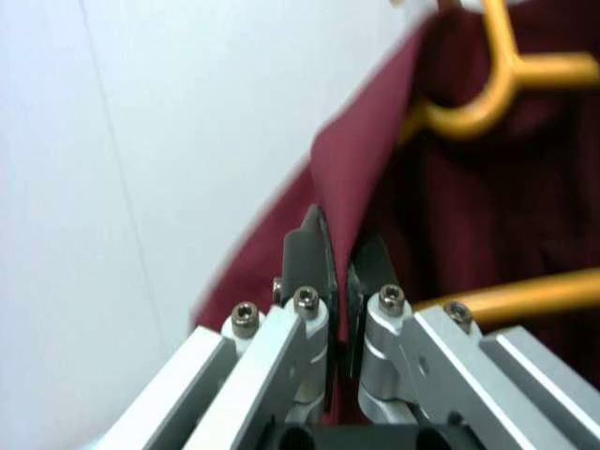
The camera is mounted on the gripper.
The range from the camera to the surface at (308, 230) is 0.12 metres.
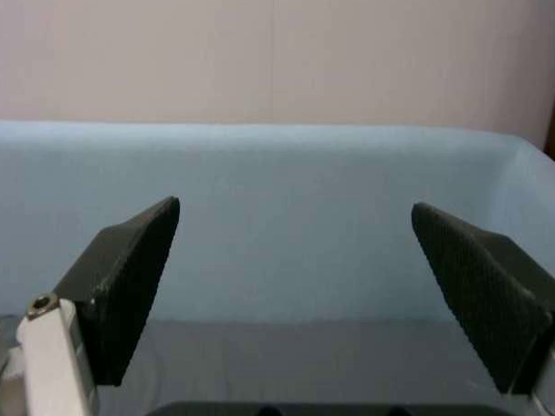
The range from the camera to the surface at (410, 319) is 0.80 metres.
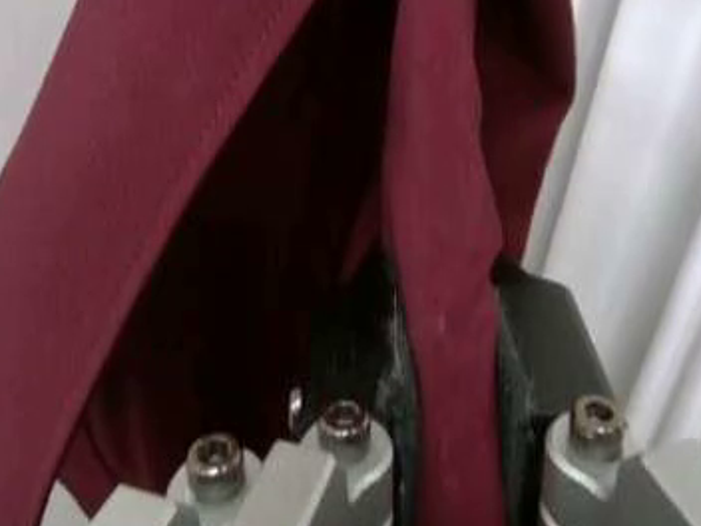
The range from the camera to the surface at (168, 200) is 0.11 metres.
